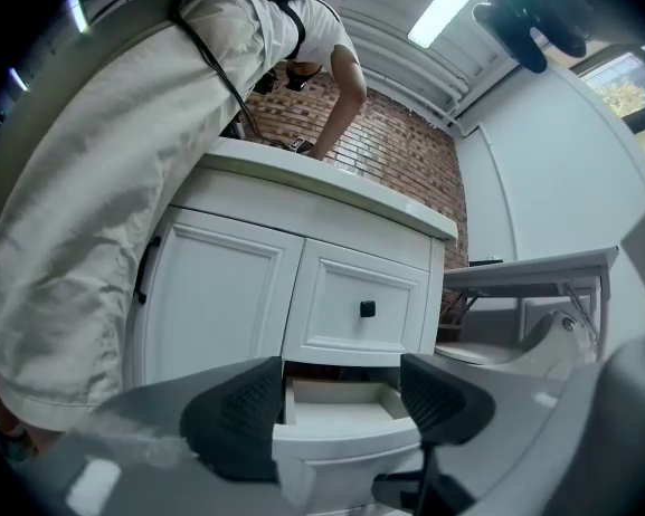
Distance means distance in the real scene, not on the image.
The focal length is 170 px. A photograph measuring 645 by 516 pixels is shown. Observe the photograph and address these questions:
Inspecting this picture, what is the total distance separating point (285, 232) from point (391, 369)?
41.9cm

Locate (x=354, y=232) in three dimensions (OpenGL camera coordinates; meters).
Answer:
(0.065, 0.051, -0.334)

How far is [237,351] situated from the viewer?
250 mm

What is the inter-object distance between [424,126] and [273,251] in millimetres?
1841

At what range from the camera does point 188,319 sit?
243 mm

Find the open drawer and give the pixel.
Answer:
(345,439)

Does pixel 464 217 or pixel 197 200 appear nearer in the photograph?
pixel 197 200

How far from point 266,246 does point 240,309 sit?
0.119m

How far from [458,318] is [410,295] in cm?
79.6

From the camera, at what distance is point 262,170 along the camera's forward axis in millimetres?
295

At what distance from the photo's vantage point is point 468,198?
107.4 centimetres

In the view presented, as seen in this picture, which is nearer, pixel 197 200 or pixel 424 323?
pixel 197 200

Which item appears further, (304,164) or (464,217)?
(464,217)

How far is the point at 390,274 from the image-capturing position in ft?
1.079

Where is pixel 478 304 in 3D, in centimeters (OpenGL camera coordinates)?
(98.3, -28.3, -79.0)

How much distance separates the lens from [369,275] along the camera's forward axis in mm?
320

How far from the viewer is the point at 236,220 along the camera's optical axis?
11.49 inches

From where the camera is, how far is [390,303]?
1.055 feet
